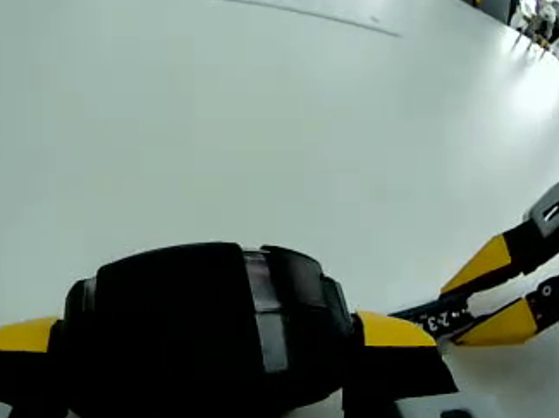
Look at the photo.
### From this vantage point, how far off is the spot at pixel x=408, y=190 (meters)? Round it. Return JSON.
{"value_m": 0.26}

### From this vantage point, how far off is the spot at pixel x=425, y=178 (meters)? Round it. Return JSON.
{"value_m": 0.28}

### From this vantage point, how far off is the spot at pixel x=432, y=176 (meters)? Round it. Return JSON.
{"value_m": 0.28}

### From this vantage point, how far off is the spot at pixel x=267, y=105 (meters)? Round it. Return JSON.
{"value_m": 0.27}

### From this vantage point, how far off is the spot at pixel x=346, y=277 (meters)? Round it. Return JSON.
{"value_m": 0.20}

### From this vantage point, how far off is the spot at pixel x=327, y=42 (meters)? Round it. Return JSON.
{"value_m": 0.39}

